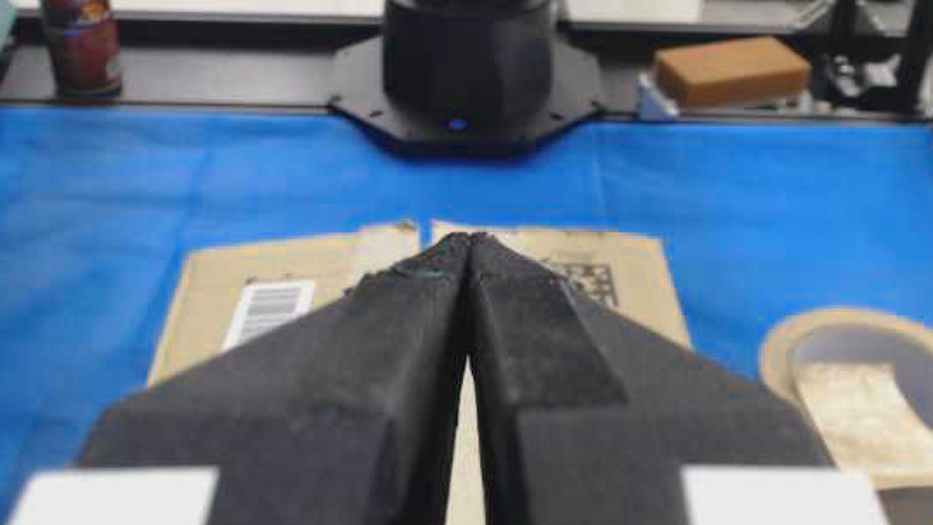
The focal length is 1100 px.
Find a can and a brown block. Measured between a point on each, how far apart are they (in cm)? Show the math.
Can: pixel (80, 18), depth ≈ 81.6 cm
Brown block: pixel (734, 71), depth ≈ 80.3 cm
Gap in the image plane ≈ 48.2 cm
Depth gap = 81.6 - 80.3 = 1.3 cm
Distance = √(gap in the image plane² + depth gap²) = √(48.2² + 1.3²) = 48.2 cm
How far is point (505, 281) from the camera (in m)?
0.122
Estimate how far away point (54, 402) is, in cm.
53.8
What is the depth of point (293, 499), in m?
0.066
